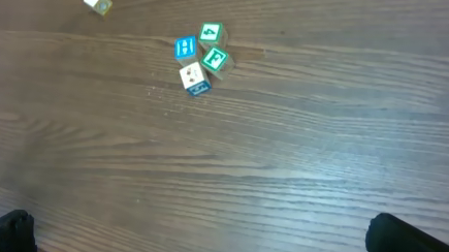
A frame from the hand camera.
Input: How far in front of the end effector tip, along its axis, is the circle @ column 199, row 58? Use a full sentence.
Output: Along the tool axis, the circle @ column 199, row 58 sits beyond the tool tip by 15.1 inches.
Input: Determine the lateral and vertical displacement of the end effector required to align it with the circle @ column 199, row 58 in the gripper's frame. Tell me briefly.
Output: Move the gripper 0.6 inches left and 2.4 inches down.
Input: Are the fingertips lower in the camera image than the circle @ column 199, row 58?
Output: Yes.
